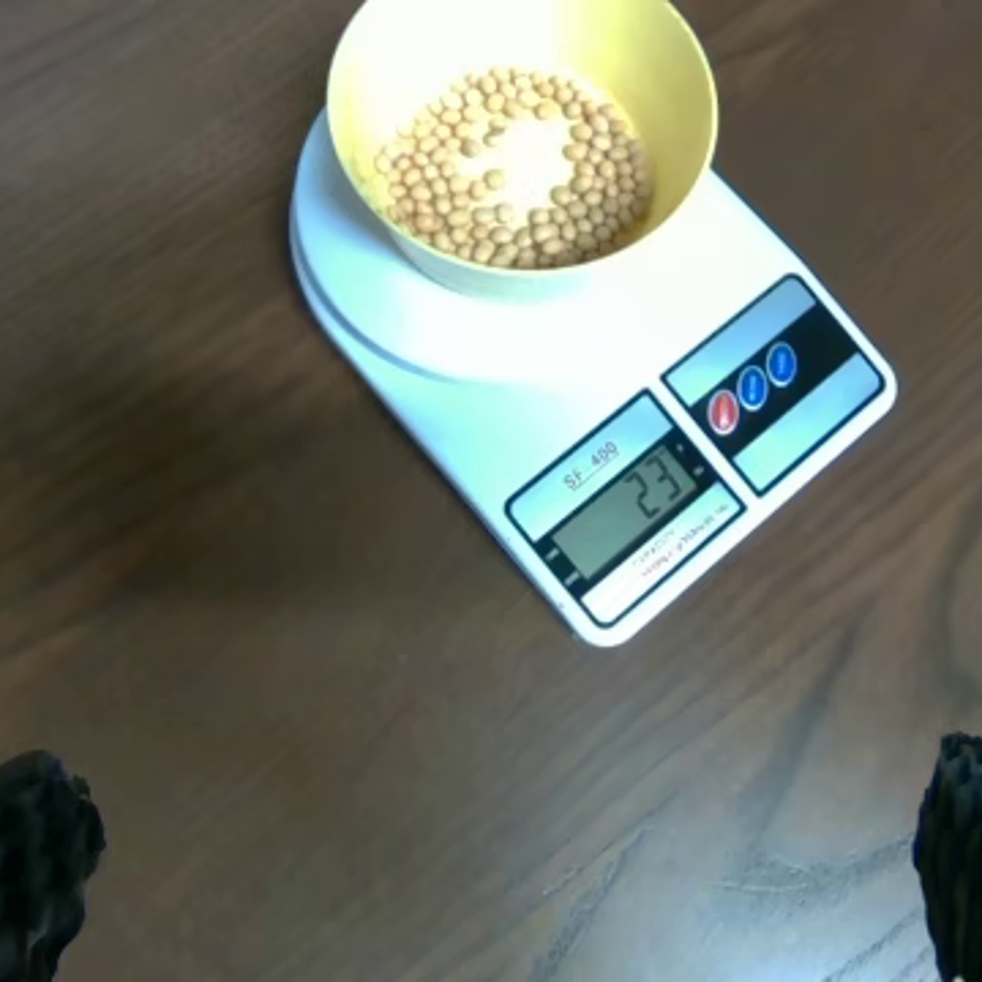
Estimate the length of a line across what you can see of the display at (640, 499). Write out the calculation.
Real size ≈ 5.1 cm
Edge pixels: (568, 559), (679, 467)
Apparent size = √((679 - 568)² + (559 - 467)²) = 144 px
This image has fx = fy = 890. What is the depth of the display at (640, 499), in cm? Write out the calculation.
Depth = focal length · real size / apparent size = 890 · 5.1 / 144 = 31.5 cm
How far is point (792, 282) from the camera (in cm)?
32.4
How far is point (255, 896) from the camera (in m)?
0.28
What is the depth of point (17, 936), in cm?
8.2
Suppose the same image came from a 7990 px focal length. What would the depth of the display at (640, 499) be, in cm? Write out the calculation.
Depth = focal length · real size / apparent size = 7990 · 5.1 / 144 = 283.0 cm
